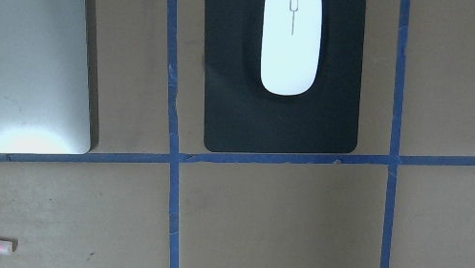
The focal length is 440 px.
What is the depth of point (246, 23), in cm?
45.9
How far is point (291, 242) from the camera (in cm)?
50.1
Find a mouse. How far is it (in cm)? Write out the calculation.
Position in the image: (291, 36)
Opposite edges: (263, 34), (321, 38)
Size in the image = √((321 - 263)² + (38 - 34)²) = 58 px
True size ≈ 5.8 cm
Depth = focal length × true size / size in the image = 440 × 5.8 / 58 = 44.0 cm
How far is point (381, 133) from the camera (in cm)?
47.9
